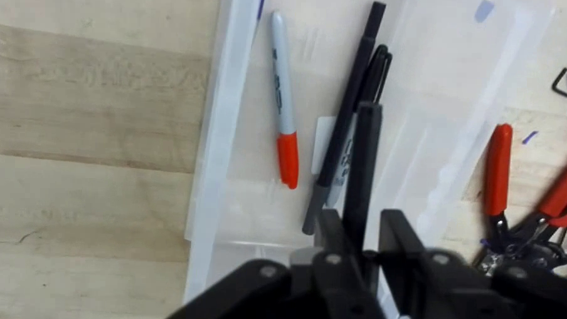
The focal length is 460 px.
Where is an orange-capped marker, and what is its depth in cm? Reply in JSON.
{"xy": [282, 86], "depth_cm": 32.5}
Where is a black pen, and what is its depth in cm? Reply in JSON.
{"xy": [365, 161], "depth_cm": 15.7}
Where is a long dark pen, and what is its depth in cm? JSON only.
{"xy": [344, 118], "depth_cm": 34.6}
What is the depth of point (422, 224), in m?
0.425
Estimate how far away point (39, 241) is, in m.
0.376
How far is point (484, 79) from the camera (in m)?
0.359
